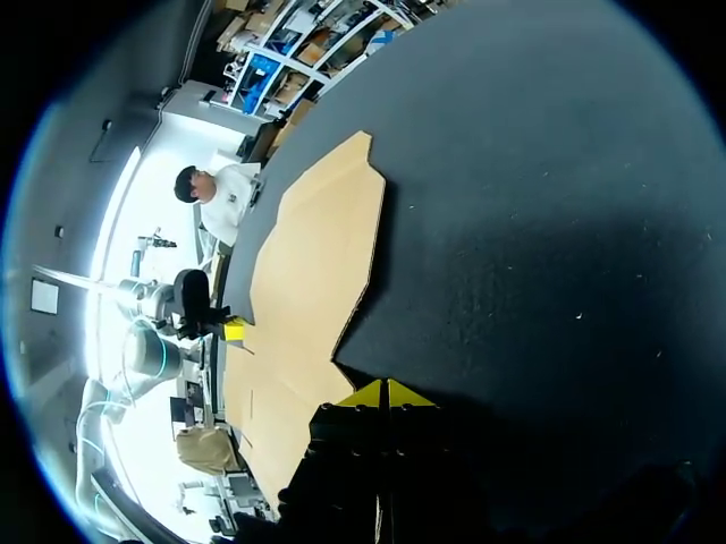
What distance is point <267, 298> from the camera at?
About 25.2 centimeters from the camera.
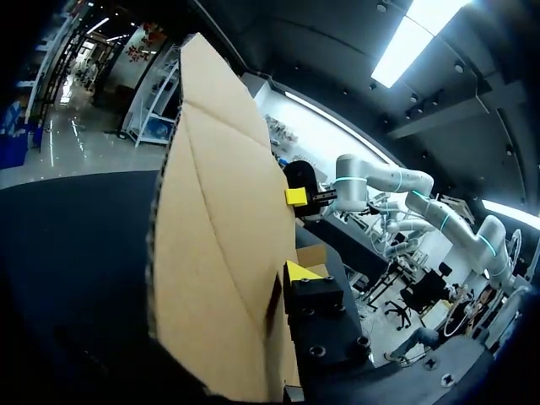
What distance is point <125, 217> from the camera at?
About 23.2 centimeters from the camera.
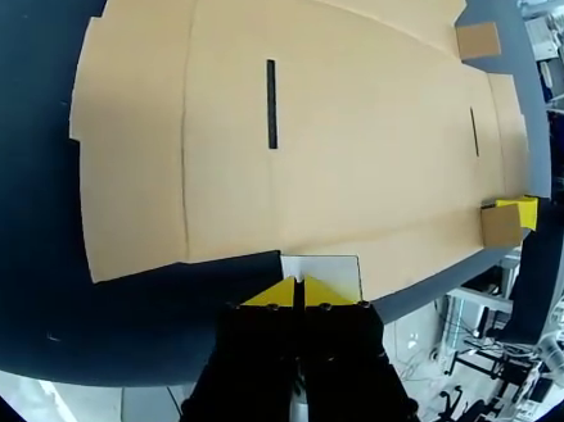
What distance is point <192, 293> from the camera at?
About 11.0 centimeters from the camera.
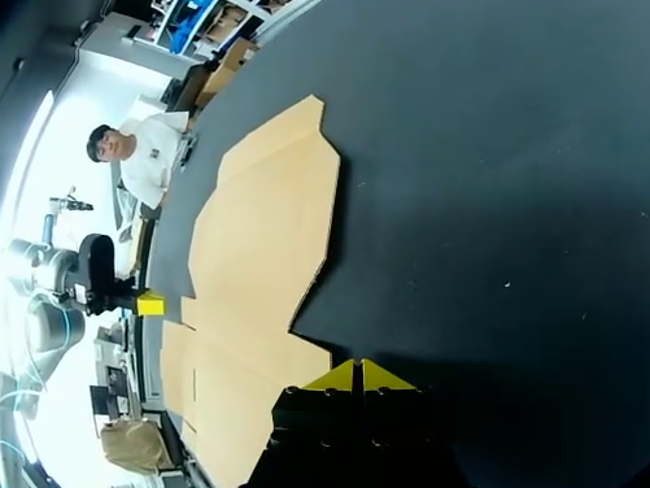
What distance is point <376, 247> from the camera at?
About 13.0 centimeters from the camera.
